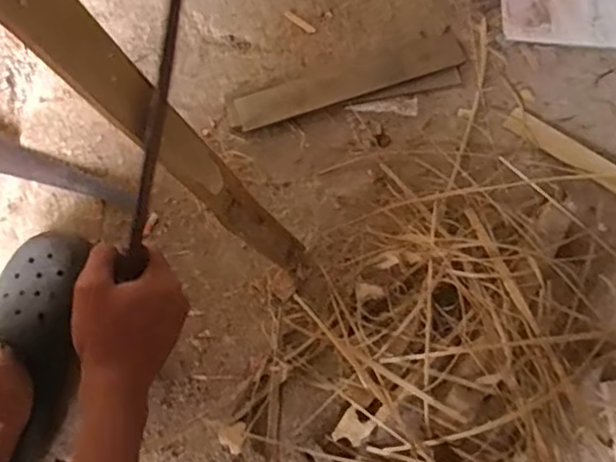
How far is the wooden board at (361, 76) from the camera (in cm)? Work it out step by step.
Edge pixels: (229, 115), (459, 43)
Physical size ≈ 33.7 cm
Size in pixels = √((459 − 229)² + (115 − 43)²) = 241 px
Focal length ≈ 600 px
Distance from the camera = focal length × physical size / size in pixels = 600 × 33.7 / 241 = 83.9 cm
